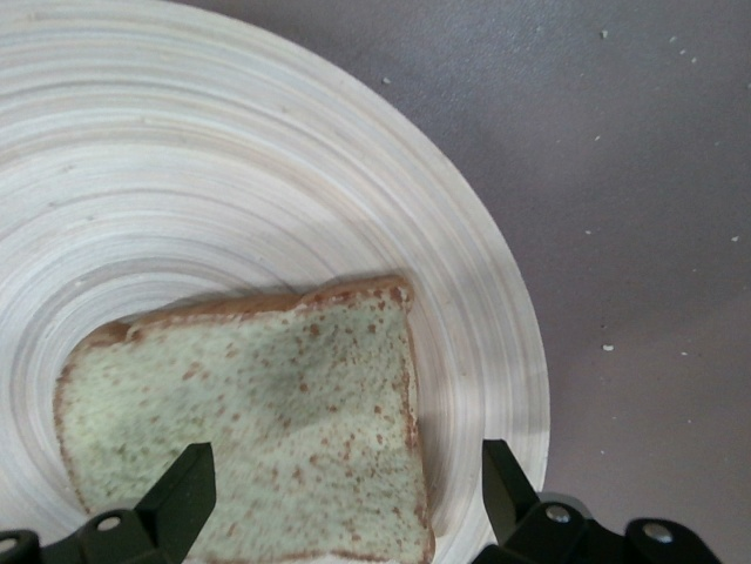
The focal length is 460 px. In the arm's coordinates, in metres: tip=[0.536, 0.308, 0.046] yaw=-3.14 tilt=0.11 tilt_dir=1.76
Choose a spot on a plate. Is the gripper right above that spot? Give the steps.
Plate: pixel (189, 158)
Where the gripper would land: (349, 432)
Offset right in the picture ≈ -0.050 m
Offset up in the picture ≈ 0.102 m
Picture right, in the arm's axes = (cos(yaw), sin(yaw)) = (cos(-3.14), sin(-3.14)) = (-1.000, -0.002)
Picture up, in the arm's axes = (-sin(yaw), cos(yaw)) = (0.002, -1.000)
Move = offset right × picture right + offset up × picture up = -0.050 × (-1.000, -0.002) + 0.102 × (0.002, -1.000) = (0.050, -0.102) m
Goal = tip + move = (0.536, 0.308) + (0.050, -0.102) = (0.586, 0.206) m
Length of the move = √(0.050² + (-0.102)²) = 0.114 m
Lined up (within 0.02 m)? 0.114 ≥ 0.02, so no
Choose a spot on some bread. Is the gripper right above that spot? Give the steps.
Bread: pixel (298, 384)
Where the gripper would land: (349, 432)
Offset right in the picture ≈ -0.018 m
Offset up in the picture ≈ 0.020 m
Picture right, in the arm's axes = (cos(yaw), sin(yaw)) = (cos(-3.14), sin(-3.14)) = (-1.000, -0.002)
Picture up, in the arm's axes = (-sin(yaw), cos(yaw)) = (0.002, -1.000)
Move = offset right × picture right + offset up × picture up = -0.018 × (-1.000, -0.002) + 0.020 × (0.002, -1.000) = (0.018, -0.020) m
Goal = tip + move = (0.536, 0.308) + (0.018, -0.020) = (0.554, 0.288) m
Length of the move = √(0.018² + (-0.020)²) = 0.027 m
Lined up (within 0.02 m)? 0.027 ≥ 0.02, so no
